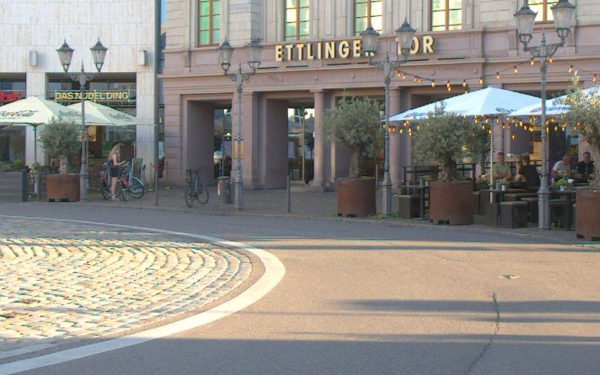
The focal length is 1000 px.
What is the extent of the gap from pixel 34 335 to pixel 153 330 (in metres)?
0.92

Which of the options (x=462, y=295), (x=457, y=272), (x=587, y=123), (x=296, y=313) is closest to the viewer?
(x=296, y=313)

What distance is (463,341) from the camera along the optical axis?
26.1 feet

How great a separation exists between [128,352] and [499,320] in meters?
3.55

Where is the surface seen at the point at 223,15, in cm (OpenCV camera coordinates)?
(-277, -592, 3602)

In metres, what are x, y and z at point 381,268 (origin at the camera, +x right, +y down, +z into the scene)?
(1.02, 0.97, 12.65)

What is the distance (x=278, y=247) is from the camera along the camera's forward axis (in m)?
15.3

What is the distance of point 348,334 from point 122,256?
6.03m

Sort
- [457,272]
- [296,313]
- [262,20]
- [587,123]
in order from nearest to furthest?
1. [296,313]
2. [457,272]
3. [587,123]
4. [262,20]

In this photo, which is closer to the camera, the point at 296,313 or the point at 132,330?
the point at 132,330

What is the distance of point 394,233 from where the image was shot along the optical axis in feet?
61.8

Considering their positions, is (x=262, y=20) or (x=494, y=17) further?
(x=262, y=20)

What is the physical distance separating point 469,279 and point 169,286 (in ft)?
11.5

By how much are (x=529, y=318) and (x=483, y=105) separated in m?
13.1

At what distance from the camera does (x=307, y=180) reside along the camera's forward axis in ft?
124

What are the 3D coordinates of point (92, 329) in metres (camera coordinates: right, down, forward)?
(-1.68, 1.09, 8.13)

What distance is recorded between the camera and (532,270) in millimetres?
12557

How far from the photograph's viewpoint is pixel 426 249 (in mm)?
15040

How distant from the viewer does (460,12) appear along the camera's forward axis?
32.3m

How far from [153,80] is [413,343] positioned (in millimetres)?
31643

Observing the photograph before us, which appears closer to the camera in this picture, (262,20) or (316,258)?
(316,258)

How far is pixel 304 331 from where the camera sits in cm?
819

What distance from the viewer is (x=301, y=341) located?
7736mm
